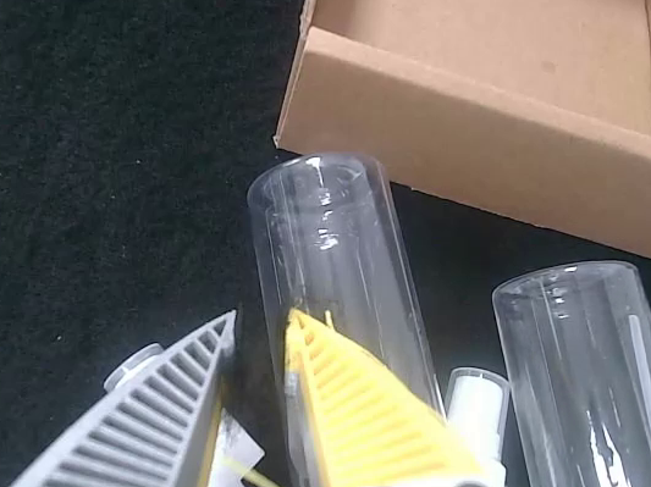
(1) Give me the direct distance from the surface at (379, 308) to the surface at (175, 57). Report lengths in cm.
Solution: 12.7 cm
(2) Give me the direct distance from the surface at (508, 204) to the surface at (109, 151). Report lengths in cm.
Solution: 13.6 cm
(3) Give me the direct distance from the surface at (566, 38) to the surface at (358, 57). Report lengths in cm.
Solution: 14.7 cm
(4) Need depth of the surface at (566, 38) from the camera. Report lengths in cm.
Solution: 24.9 cm
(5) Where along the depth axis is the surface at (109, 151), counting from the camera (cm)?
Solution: 18.6 cm
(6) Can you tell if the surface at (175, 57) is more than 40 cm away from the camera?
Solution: no
